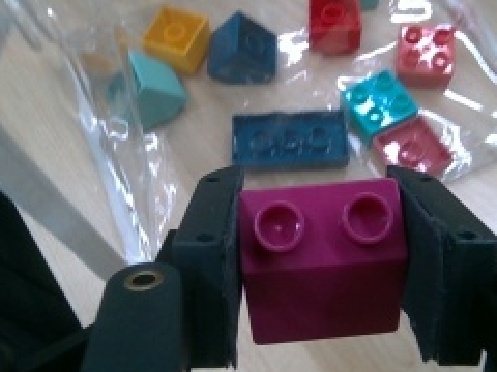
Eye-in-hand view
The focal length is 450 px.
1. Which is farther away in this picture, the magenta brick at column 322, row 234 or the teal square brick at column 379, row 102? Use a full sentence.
Looking at the magenta brick at column 322, row 234 and the teal square brick at column 379, row 102, the one further back is the teal square brick.
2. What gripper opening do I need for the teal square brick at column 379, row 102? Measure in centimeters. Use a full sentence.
For the teal square brick at column 379, row 102, the width is 3.6 centimeters.
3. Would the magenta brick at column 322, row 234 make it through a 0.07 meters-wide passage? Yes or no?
yes
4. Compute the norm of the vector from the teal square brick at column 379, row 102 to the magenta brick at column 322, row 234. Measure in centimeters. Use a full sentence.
Going straight from the teal square brick at column 379, row 102 to the magenta brick at column 322, row 234 covers 17.0 centimeters.
